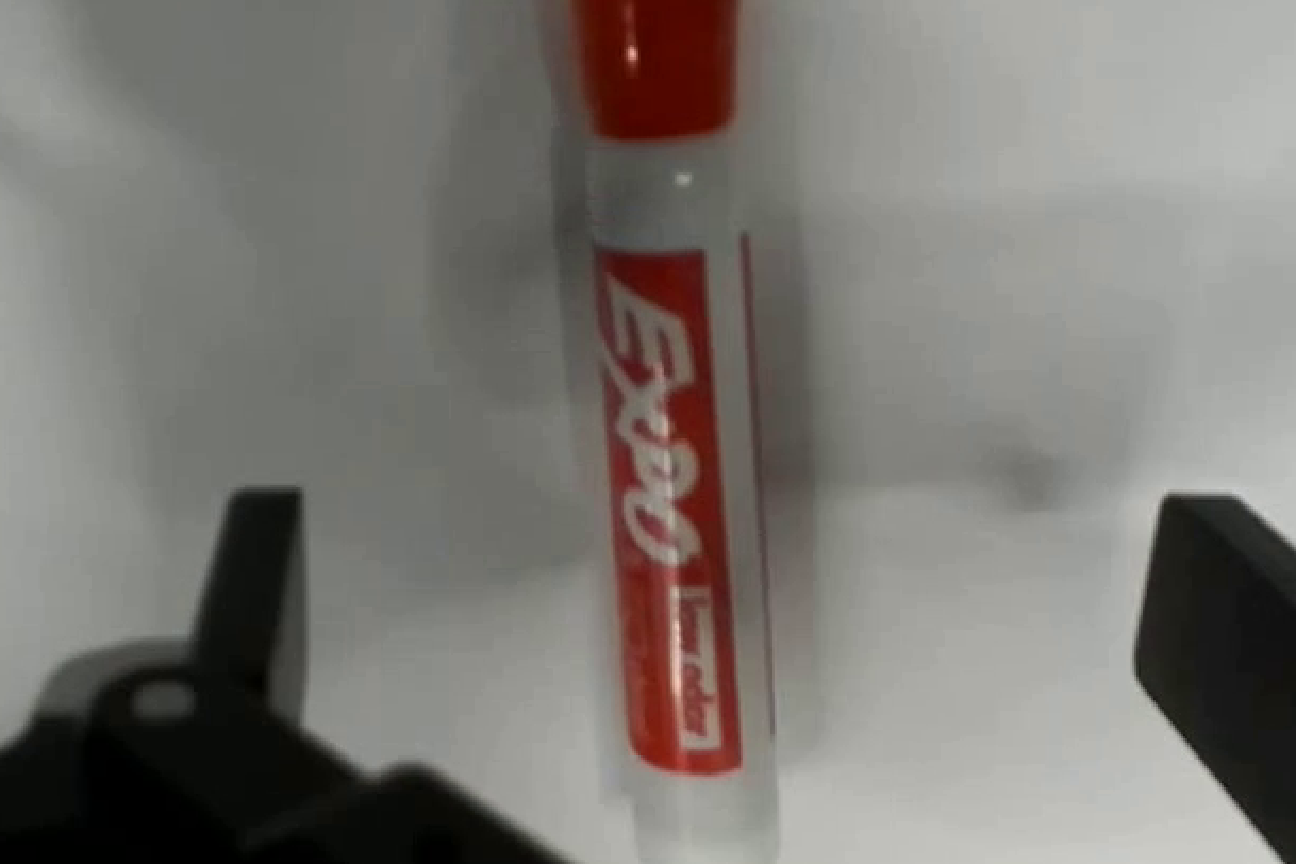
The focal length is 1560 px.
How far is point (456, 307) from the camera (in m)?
0.185
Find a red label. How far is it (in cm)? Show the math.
Location: (675, 599)
Opposite edges: (612, 516), (723, 508)
Size in the image = sqrt((723 - 612)^2 + (516 - 508)^2) = 111 px
True size ≈ 1.3 cm
Depth = focal length * true size / size in the image = 1560 * 1.3 / 111 = 18.3 cm
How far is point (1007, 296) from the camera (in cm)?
18.3
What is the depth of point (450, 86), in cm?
17.6
